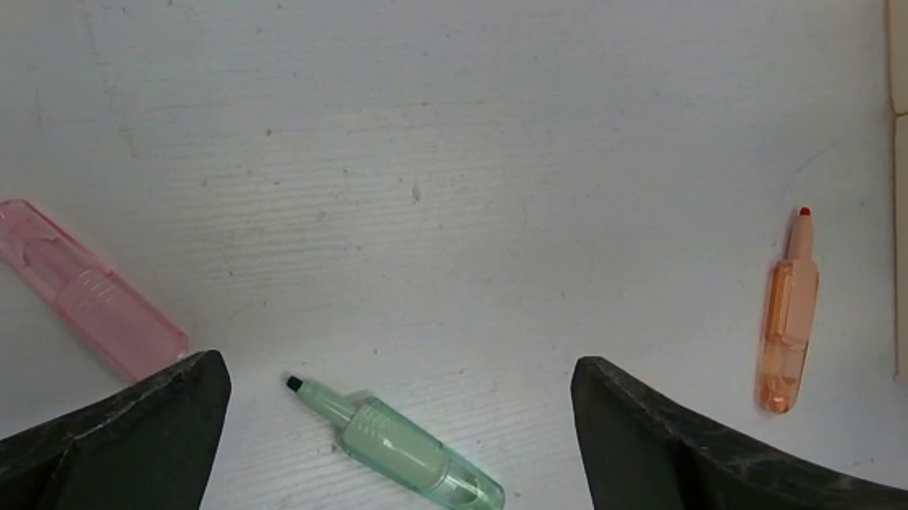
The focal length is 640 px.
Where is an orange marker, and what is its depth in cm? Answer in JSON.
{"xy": [793, 284], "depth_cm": 35.1}
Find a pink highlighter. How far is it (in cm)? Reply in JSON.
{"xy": [128, 331], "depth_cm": 23.9}
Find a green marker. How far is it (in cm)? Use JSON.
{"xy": [379, 437], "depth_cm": 27.0}
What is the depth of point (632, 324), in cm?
32.9
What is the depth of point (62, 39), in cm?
24.0
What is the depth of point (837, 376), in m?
0.379
